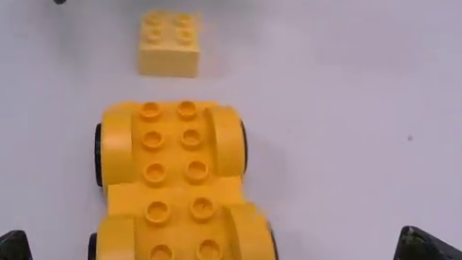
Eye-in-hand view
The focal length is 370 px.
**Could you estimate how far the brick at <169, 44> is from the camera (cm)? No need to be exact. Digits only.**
20

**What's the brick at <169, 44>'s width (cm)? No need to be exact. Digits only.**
3

